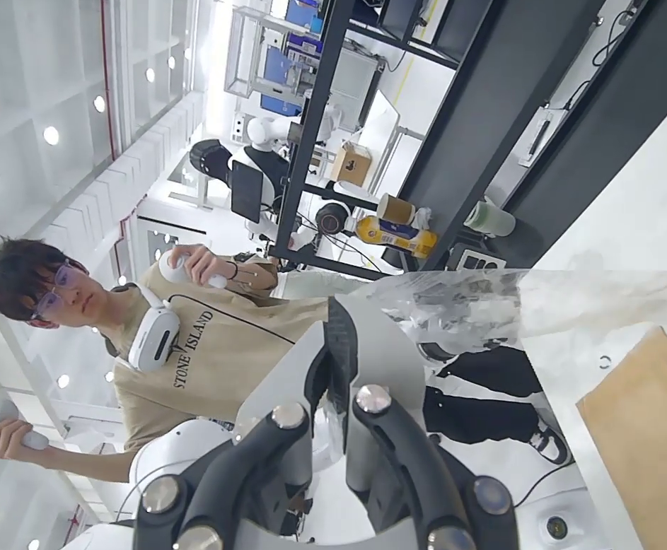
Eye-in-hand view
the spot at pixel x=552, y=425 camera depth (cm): 106.3
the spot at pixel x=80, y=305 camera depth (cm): 79.7
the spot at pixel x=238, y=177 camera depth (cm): 144.6
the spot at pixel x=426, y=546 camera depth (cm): 5.5
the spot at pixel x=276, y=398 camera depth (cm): 9.4
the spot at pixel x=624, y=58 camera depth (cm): 77.1
